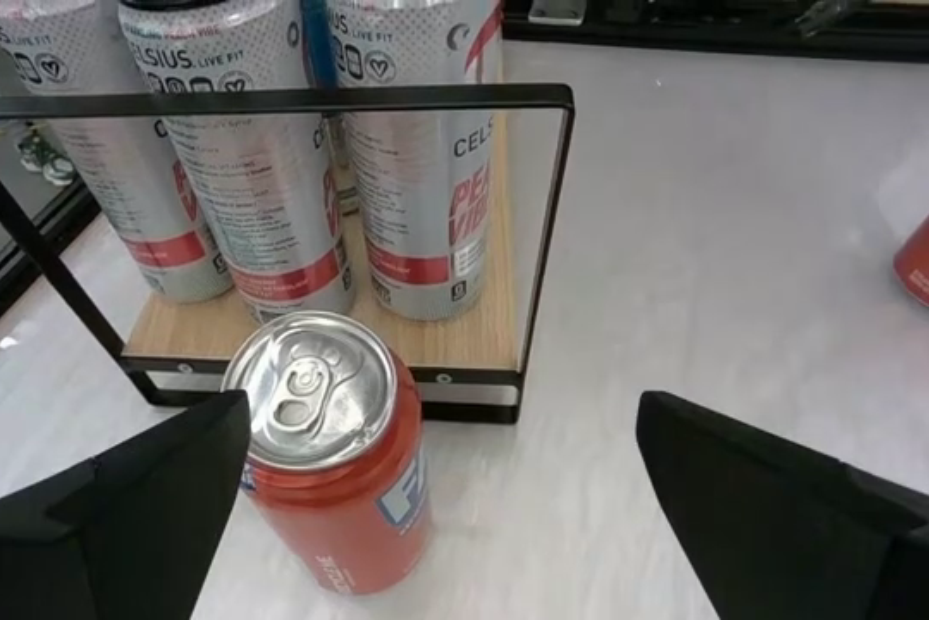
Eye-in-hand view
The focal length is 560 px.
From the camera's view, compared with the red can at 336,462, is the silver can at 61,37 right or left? left
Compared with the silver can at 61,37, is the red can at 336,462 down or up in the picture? down
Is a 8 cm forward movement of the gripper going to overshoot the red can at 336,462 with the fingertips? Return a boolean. True
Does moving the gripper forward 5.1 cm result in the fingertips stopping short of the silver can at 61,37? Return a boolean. True
